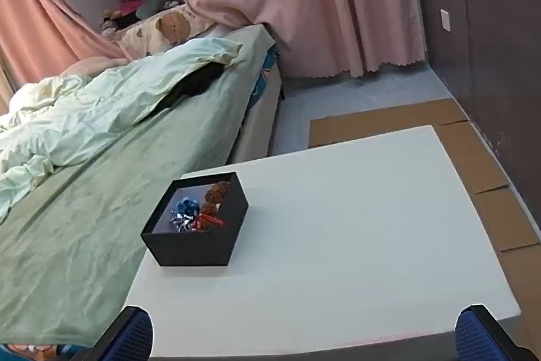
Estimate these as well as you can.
the black box seen at [173, 248] width (real):
13 centimetres
distance between the green sheet seen at [52, 274] and the black box seen at [173, 248]:
29 centimetres
the green sheet seen at [52, 274] range from camera:
51 centimetres
